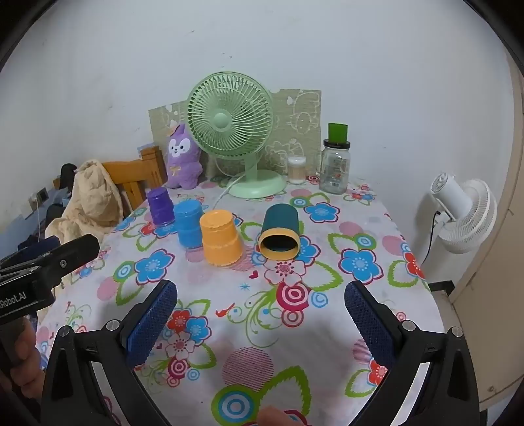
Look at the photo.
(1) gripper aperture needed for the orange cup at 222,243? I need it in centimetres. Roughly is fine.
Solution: 6
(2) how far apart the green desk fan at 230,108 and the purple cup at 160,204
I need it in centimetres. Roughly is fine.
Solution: 27
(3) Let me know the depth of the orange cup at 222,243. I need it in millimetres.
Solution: 305
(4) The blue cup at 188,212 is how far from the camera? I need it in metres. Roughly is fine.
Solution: 0.33
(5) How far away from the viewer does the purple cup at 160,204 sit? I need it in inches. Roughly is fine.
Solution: 17
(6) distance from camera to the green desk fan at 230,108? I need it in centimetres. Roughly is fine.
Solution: 37
